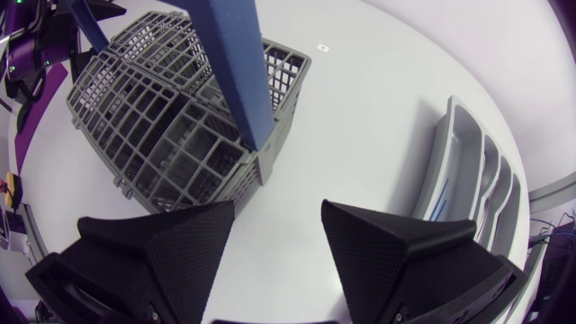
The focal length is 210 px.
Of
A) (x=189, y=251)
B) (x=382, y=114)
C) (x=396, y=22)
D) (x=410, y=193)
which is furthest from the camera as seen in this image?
(x=396, y=22)

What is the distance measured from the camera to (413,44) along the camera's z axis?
339mm

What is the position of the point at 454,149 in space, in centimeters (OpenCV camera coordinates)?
(29.4, -0.3, 25.3)

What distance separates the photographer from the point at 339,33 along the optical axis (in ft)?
1.064

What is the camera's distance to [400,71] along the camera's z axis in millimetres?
302

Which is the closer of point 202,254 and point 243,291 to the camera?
point 202,254

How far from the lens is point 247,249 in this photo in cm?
20.2

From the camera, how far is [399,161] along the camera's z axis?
0.244 metres

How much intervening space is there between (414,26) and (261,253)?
599mm

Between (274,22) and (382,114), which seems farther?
(274,22)

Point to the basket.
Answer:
[162,135]

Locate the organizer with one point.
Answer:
(472,180)

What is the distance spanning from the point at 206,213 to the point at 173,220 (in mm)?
19

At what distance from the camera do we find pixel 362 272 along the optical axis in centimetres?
6.7

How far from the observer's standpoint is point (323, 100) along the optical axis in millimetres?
269

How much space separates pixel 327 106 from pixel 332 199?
122 millimetres

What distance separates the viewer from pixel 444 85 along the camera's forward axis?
1.003ft

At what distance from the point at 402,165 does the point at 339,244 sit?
208mm

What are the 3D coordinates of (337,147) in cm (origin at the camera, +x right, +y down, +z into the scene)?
(7.2, -0.6, 24.7)
